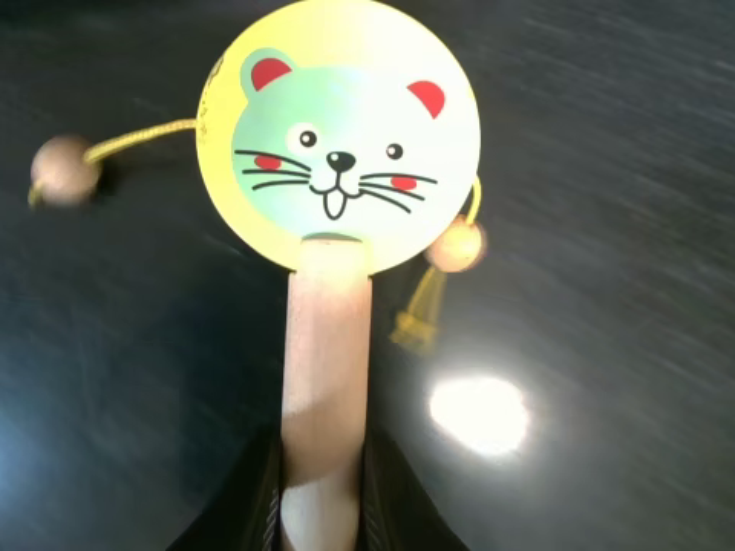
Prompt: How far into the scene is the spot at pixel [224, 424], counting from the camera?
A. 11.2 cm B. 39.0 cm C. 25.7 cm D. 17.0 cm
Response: A

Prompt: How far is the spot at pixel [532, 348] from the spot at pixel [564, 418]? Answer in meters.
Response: 0.019 m.

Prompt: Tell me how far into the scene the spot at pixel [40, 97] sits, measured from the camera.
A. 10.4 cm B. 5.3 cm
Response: A

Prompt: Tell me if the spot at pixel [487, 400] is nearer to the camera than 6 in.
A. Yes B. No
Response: A

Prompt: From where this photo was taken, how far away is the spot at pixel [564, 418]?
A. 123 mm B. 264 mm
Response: A

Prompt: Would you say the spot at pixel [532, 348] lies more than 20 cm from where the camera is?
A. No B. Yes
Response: A

